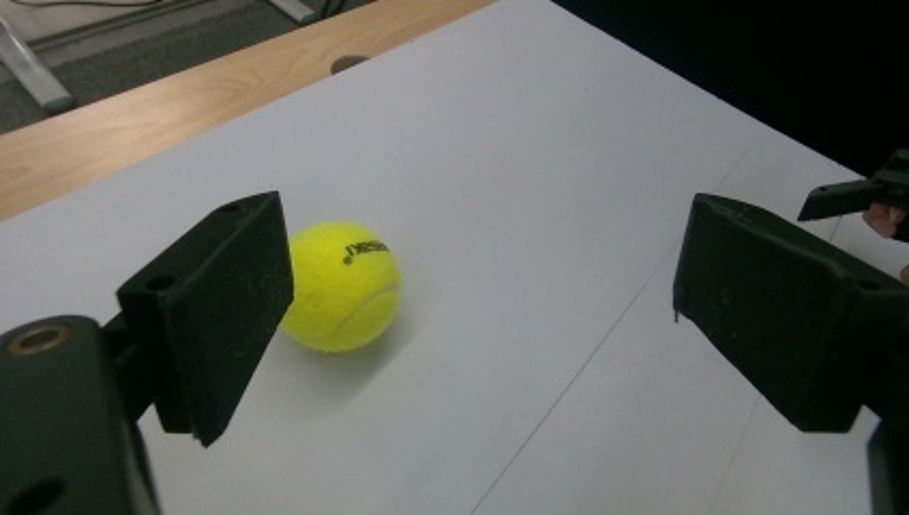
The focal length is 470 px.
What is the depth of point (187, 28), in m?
1.459
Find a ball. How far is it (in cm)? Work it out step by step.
Pixel: (341, 286)
Edge pixels: (338, 353), (348, 225)
Apparent size = √((348 − 338)² + (353 − 225)²) = 128 px
True size ≈ 6.2 cm
Depth = focal length × true size ÷ apparent size = 470 × 6.2 ÷ 128 = 22.8 cm
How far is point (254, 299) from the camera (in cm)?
8.3
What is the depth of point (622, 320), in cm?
29.8
